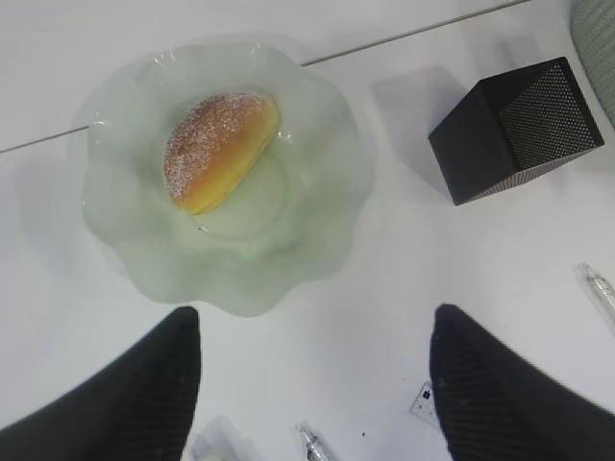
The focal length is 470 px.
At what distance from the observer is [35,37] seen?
1.398ft

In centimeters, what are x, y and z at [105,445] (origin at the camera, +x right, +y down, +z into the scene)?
(-2.8, 3.2, 6.7)

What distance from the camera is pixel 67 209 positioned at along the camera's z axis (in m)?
0.399

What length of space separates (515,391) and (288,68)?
0.342 metres

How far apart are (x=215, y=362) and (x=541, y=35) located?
44.0 centimetres

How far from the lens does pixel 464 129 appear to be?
37.3 centimetres

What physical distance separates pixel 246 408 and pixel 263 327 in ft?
0.211

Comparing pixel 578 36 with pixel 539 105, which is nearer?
pixel 539 105

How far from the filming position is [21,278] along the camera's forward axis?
0.385 meters

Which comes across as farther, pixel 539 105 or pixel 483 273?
pixel 483 273

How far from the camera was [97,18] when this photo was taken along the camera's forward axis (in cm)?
43.6

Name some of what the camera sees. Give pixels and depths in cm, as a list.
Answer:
- plate (145,260): 35.5 cm

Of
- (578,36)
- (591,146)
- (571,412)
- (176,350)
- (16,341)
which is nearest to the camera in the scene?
(571,412)

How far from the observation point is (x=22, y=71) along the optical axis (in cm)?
41.9

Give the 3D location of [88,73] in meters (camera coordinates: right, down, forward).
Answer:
(-0.195, -0.126, 0.425)

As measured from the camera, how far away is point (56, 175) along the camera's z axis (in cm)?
40.4

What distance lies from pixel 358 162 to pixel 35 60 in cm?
30.1

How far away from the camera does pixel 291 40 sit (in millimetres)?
450
